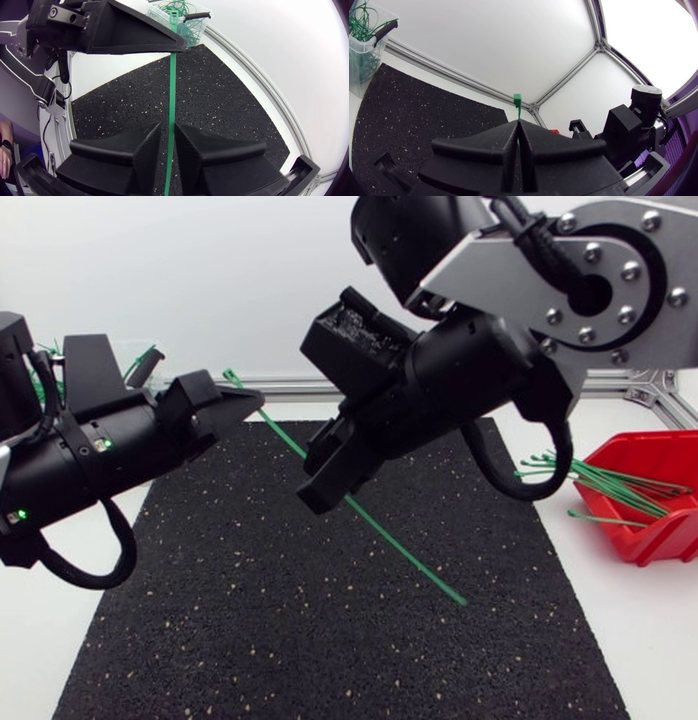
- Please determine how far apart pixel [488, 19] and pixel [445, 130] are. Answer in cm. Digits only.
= 42.1
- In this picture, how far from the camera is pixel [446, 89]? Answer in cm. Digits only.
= 42.8
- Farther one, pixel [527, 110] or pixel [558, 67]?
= pixel [527, 110]
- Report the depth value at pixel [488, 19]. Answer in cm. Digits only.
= 41.8
